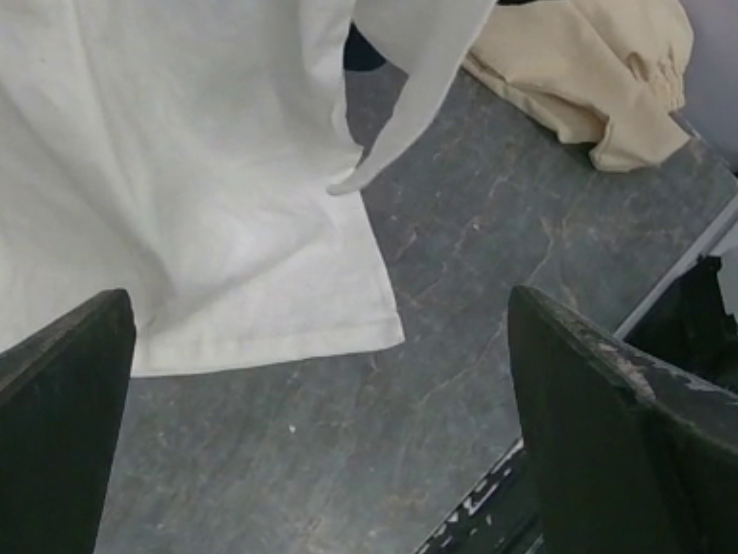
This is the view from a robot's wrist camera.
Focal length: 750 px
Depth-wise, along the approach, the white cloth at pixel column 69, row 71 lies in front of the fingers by 0.24 m.
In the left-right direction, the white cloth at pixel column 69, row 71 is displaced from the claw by 0.14 m left.
